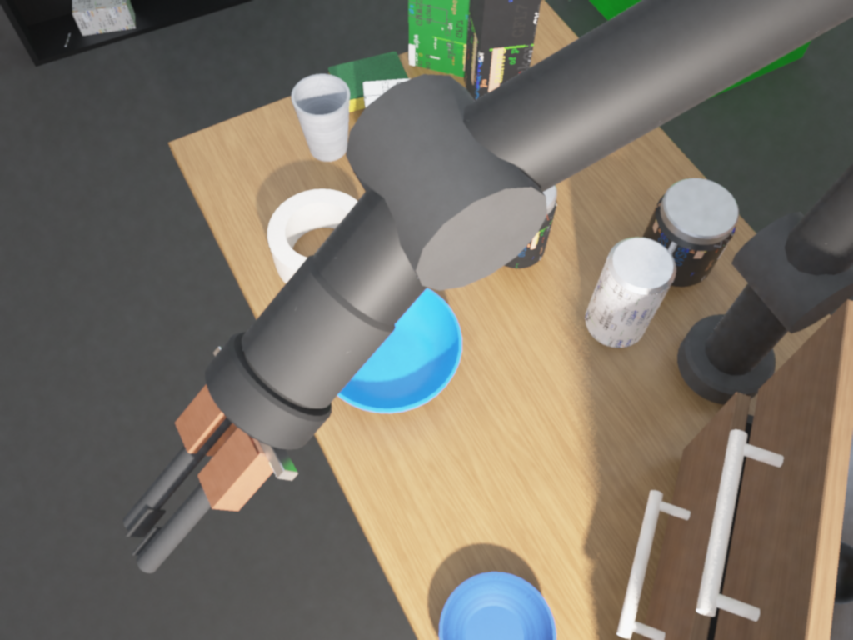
Prompt: What's the biggest dimension of the cup @ (x=326, y=127)? Give it in centimeters. A rough figure will do.
Response: 10 cm

Prompt: Okay, the can versus the cup @ (x=326, y=127): which one's closer to the camera?
Response: the can

Prompt: The can: how wide? Give it in centimeters. A rough figure will do.
Response: 6 cm

